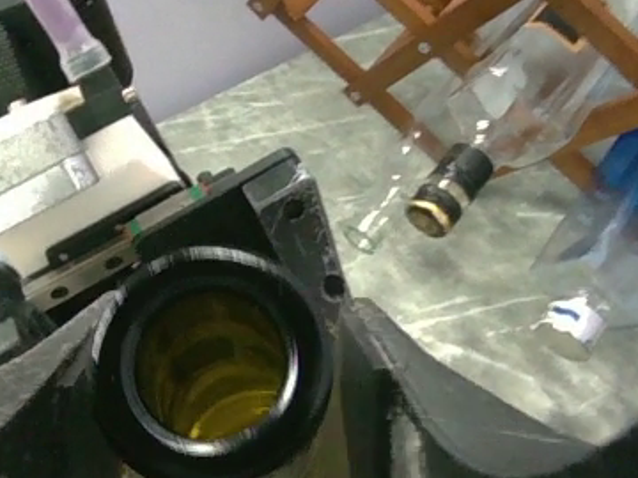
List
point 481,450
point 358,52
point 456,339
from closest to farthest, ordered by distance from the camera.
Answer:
point 481,450, point 456,339, point 358,52

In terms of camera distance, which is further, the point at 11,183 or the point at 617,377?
the point at 617,377

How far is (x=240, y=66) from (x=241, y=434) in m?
0.74

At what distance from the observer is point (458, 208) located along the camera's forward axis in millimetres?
439

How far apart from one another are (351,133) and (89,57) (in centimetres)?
51.6

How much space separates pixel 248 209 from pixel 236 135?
527 mm

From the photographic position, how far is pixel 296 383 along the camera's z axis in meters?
0.12

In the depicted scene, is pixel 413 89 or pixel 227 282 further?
pixel 413 89

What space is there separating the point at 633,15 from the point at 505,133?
12.3 cm

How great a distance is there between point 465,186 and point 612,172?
0.395 ft

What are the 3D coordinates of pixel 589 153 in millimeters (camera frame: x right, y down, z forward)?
(186, -60, 544)

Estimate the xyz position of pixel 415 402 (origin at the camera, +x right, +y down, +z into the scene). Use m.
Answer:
(0.011, 0.019, 0.090)

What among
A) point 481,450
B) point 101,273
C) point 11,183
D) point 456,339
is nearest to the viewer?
point 481,450

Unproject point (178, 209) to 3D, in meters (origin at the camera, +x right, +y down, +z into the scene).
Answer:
(-0.045, -0.009, 0.242)

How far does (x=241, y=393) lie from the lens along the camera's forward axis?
0.475ft

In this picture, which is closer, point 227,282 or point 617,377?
point 227,282

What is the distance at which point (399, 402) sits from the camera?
0.09m

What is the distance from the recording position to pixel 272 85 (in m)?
0.79

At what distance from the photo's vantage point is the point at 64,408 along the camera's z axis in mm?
98

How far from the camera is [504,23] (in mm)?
487

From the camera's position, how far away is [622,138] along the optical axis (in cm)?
52.5

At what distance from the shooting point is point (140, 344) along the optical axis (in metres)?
0.12

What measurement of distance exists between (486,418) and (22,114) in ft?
0.52
